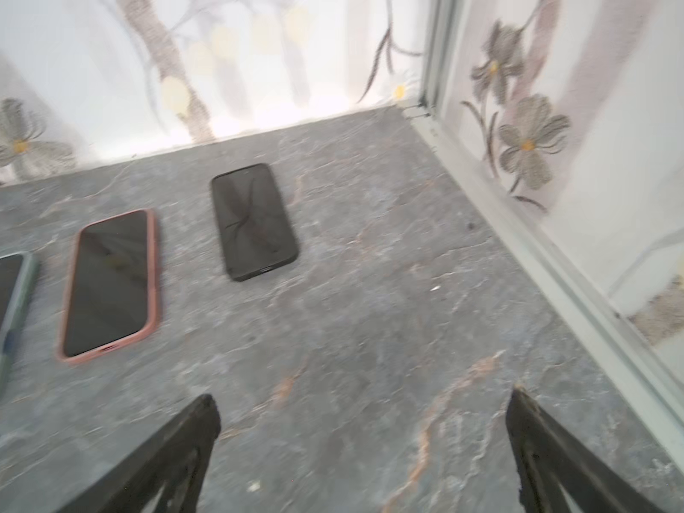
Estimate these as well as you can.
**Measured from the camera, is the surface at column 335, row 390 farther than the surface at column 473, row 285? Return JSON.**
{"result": false}

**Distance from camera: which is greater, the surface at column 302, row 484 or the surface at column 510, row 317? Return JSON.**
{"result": "surface at column 510, row 317"}

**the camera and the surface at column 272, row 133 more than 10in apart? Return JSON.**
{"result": true}

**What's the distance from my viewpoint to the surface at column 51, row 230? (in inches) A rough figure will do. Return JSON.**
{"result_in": 14}

